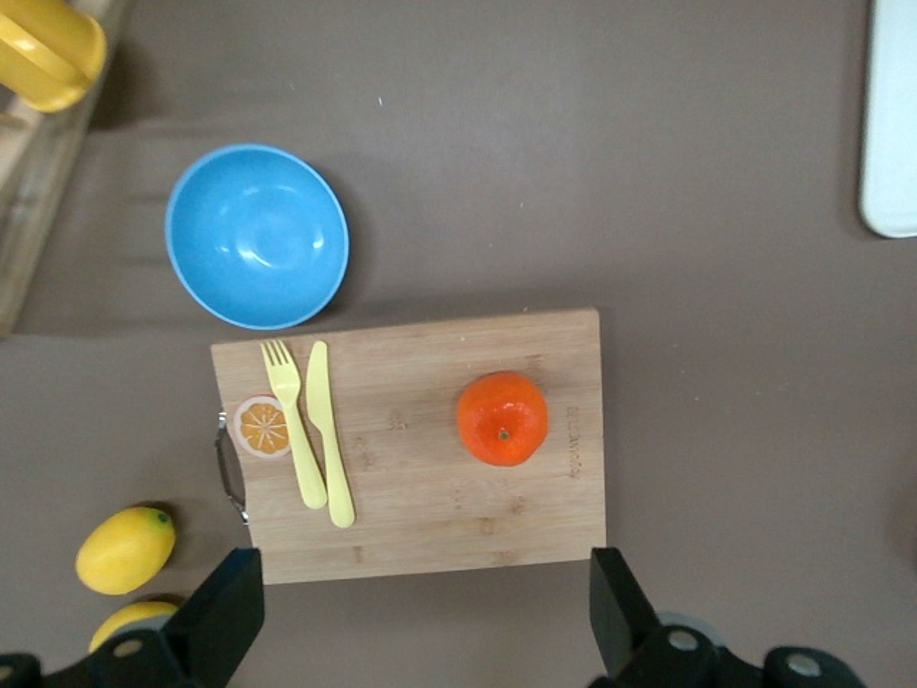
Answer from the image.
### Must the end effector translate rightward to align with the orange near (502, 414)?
yes

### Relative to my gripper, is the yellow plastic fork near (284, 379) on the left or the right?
left

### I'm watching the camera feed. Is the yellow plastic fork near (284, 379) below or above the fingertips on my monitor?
above

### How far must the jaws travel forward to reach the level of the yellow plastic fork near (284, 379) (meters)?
0.306 meters

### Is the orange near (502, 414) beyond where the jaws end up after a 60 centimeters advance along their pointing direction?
no

